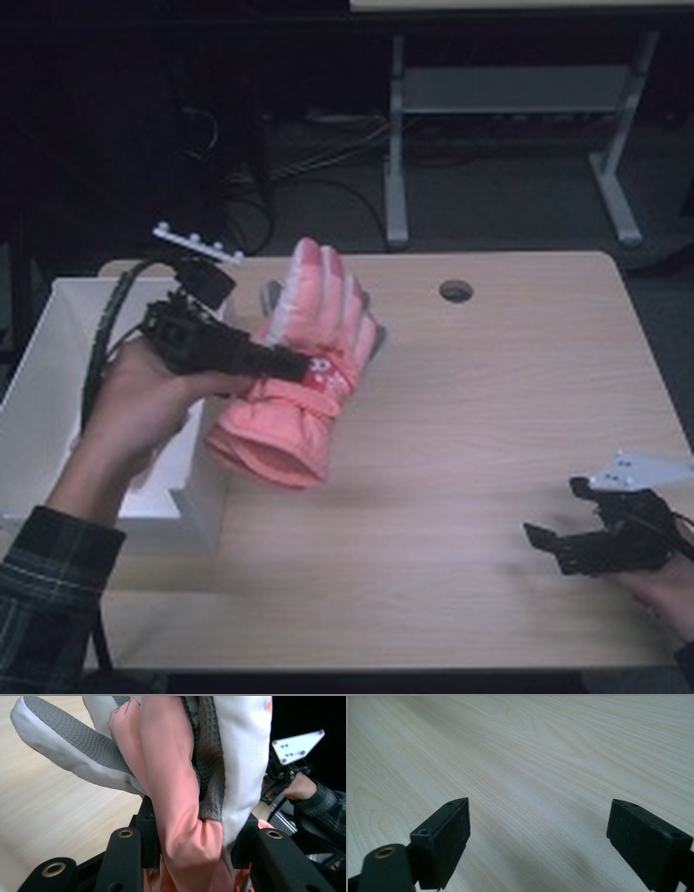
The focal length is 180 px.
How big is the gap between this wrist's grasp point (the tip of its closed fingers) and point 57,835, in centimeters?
24.6

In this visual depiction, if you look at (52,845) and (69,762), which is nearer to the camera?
(69,762)

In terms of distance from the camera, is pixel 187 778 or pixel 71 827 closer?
pixel 187 778

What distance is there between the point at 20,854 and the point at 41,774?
12.8 cm

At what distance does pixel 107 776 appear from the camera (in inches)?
3.40

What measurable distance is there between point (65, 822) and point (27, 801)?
6.5 centimetres

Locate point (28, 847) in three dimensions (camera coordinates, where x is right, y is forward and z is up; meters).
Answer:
(-0.204, 0.247, -0.075)

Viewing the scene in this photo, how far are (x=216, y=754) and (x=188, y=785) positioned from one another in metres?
0.01

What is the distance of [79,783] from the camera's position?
312mm

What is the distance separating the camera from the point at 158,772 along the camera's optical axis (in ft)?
0.23

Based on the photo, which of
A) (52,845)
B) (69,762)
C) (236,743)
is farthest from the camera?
(52,845)

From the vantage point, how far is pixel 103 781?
0.09m

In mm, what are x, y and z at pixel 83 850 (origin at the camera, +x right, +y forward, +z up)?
(-138, 271, -87)

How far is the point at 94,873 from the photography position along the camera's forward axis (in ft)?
0.21

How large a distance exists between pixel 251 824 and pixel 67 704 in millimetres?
442

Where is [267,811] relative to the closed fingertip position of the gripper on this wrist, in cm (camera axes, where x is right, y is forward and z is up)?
(23.9, 35.3, -3.8)

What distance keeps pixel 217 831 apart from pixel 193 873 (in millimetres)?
21

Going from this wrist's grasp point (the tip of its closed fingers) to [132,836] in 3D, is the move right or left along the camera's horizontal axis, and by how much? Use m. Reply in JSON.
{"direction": "left", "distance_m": 0.025}

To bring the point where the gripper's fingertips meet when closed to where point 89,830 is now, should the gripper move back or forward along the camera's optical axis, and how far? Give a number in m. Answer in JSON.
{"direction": "forward", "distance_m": 0.173}

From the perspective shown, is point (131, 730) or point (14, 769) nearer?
point (131, 730)

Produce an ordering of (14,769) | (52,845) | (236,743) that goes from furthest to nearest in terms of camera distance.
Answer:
1. (14,769)
2. (52,845)
3. (236,743)

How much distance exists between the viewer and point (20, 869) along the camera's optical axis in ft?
0.77

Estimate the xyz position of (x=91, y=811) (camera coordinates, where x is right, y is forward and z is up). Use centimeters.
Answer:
(-13.8, 30.0, -2.9)

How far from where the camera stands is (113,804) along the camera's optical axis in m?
0.32

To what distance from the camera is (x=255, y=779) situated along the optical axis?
66mm

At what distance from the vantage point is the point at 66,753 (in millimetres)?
80

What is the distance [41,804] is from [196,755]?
0.30 metres
